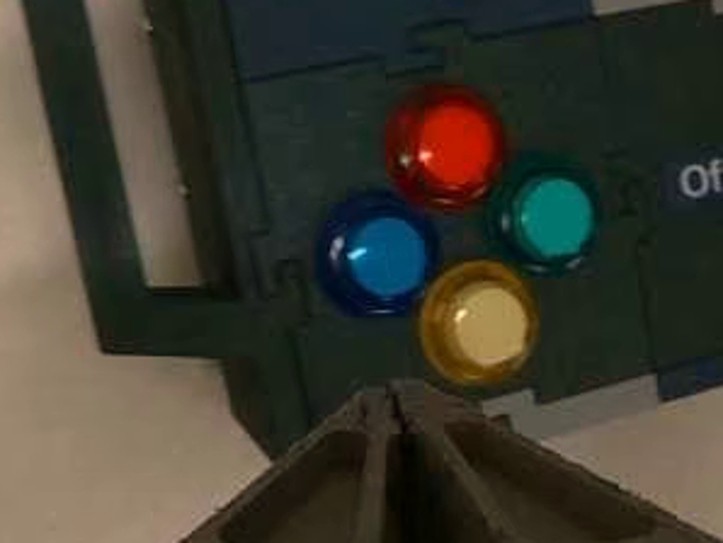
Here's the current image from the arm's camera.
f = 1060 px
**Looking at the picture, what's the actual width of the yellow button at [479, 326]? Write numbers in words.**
Thirty-one millimetres

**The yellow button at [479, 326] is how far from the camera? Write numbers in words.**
Two hundred sixty-nine millimetres

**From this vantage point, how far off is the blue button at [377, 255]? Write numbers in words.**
Two hundred sixty-one millimetres

